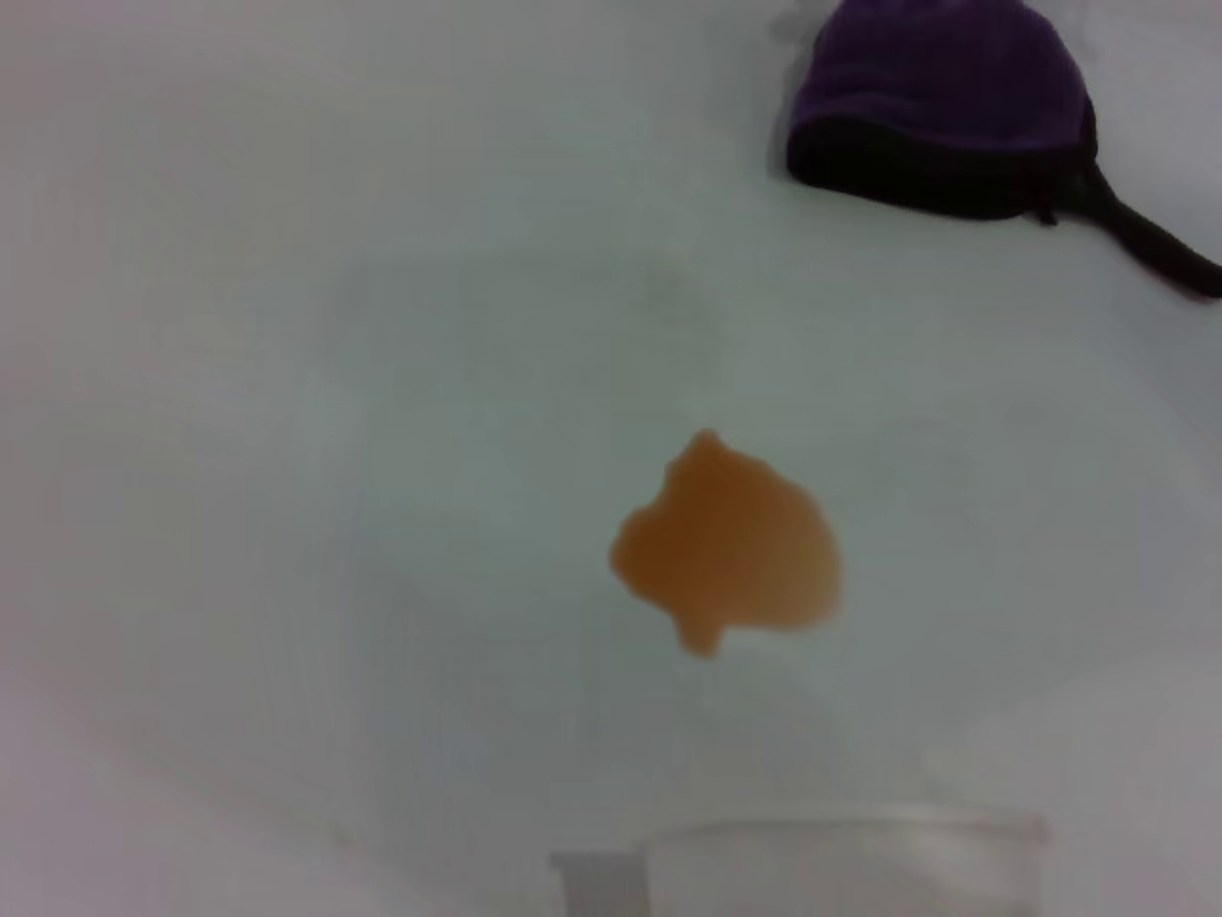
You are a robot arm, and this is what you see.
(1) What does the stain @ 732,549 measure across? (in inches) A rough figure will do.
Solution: Approximately 2 in
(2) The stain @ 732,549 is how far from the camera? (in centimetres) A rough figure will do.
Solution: Approximately 28 cm
